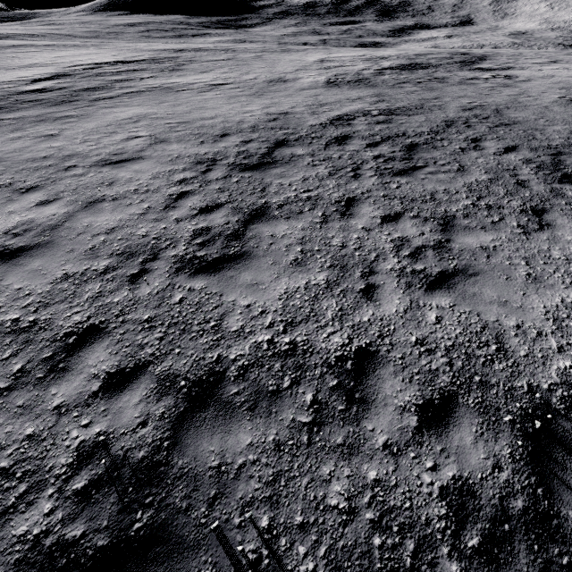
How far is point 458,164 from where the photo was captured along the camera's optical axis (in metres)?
8.07

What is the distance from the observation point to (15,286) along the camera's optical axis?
509cm

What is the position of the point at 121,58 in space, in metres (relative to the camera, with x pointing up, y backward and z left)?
(19.31, -24.28, 13.92)

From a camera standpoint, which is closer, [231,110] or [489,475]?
[489,475]

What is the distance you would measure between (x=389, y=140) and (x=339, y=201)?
168 inches

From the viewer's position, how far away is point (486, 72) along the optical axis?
17.8m

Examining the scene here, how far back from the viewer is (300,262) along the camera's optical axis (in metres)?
5.35

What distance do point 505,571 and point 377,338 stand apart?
253cm

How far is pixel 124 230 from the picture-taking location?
20.2 ft

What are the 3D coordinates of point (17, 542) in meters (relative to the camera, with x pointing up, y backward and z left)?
(-2.54, -2.84, 2.67)

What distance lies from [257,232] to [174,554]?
16.2 feet

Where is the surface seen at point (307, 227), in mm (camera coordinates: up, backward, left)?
(1247, -6090, -466)

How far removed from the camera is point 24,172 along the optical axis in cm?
822

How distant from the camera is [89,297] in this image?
4.88m

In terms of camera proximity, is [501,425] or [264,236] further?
[264,236]

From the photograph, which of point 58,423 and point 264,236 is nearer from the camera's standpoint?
point 58,423

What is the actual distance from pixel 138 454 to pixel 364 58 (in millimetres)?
30259

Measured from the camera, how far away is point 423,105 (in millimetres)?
12172

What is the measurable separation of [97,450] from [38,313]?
269cm

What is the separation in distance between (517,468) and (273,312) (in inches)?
137

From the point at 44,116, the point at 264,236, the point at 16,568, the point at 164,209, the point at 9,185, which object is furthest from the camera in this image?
the point at 44,116

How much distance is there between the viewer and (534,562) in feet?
8.84

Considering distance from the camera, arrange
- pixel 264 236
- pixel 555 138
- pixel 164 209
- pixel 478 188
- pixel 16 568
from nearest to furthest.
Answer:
pixel 16 568 < pixel 264 236 < pixel 164 209 < pixel 478 188 < pixel 555 138
